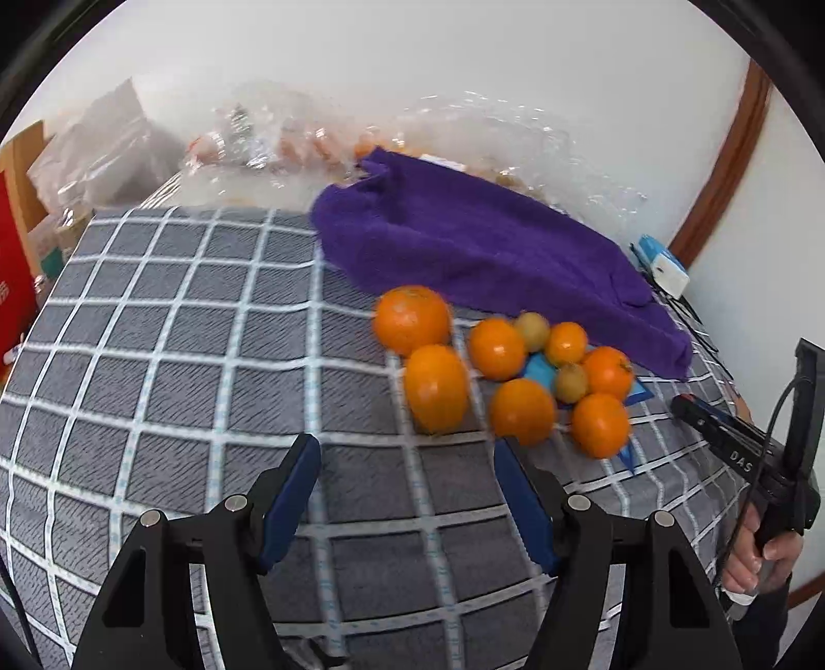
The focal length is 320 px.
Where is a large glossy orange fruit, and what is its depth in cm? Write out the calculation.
Pixel: (411, 319)
Opposite edges: (374, 331), (448, 306)
Size in pixels = √((448 − 374)² + (331 − 306)²) = 78 px
True size ≈ 4.0 cm
Depth = focal length × true size / size in pixels = 320 × 4.0 / 78 = 16.4 cm
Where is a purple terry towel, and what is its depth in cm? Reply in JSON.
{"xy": [557, 254], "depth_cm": 31.9}
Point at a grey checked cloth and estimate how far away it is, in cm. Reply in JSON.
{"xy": [190, 340], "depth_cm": 13.4}
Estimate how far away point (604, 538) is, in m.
0.055
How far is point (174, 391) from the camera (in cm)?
11.6
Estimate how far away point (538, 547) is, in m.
0.064
